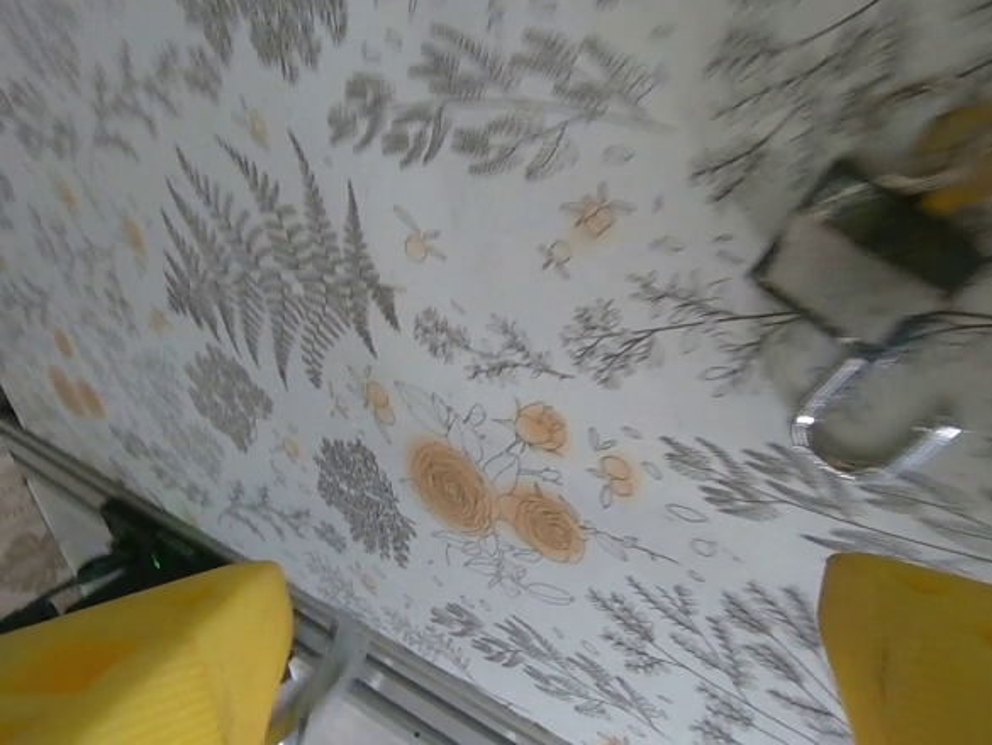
The camera's distance to the padlock at (x=872, y=257) comes out to 11.7 centimetres.
The sideways and vertical offset from the gripper's axis to the padlock at (x=872, y=257) is 5.7 centimetres to the right and 3.5 centimetres up.
